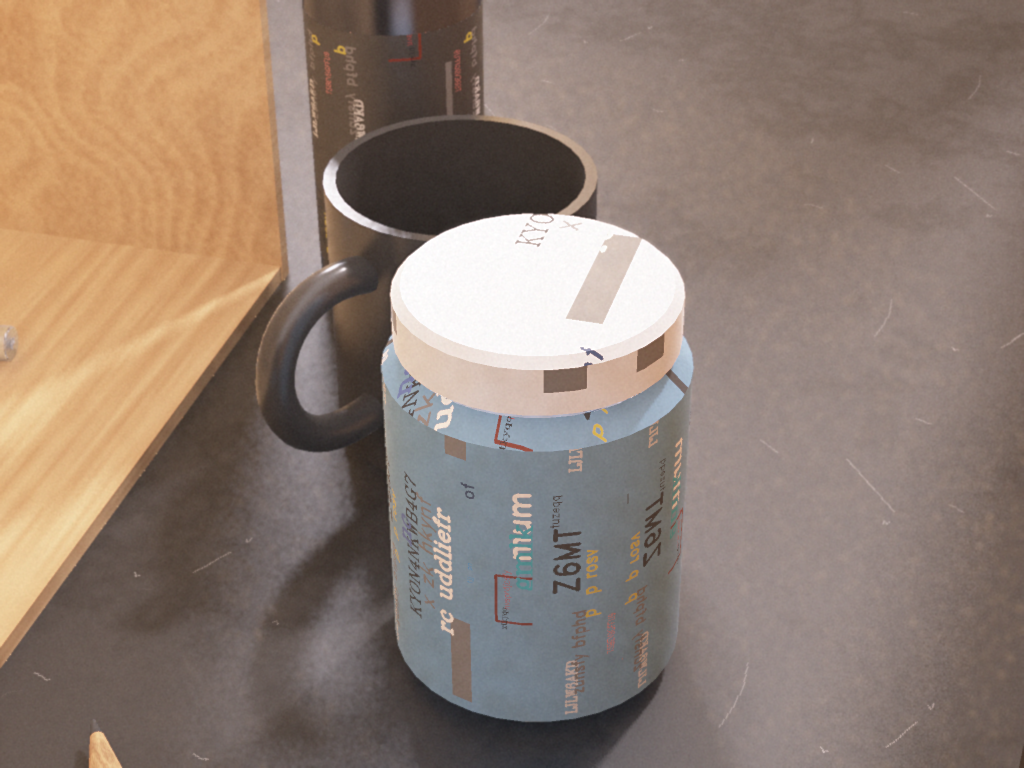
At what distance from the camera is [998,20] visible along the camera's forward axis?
2.487 feet

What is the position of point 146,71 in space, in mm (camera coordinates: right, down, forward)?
(-111, -95, 559)

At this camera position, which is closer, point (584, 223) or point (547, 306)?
point (547, 306)

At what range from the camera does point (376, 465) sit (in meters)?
0.51

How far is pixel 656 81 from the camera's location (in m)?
0.71

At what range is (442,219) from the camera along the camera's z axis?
0.53 metres

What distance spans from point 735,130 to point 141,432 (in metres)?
0.27

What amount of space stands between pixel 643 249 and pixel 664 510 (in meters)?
0.06

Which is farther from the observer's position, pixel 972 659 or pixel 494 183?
pixel 494 183

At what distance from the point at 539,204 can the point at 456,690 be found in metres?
0.16

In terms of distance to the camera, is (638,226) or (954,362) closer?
(954,362)

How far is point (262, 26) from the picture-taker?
0.54 m

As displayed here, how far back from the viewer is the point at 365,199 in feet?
1.68

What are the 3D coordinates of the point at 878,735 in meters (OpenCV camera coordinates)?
(0.083, 0.080, 0.420)

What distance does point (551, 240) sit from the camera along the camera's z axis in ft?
1.33

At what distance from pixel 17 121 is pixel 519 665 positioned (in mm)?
276

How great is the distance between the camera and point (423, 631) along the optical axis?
16.42 inches

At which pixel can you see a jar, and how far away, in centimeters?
(537,464), 37.6 centimeters
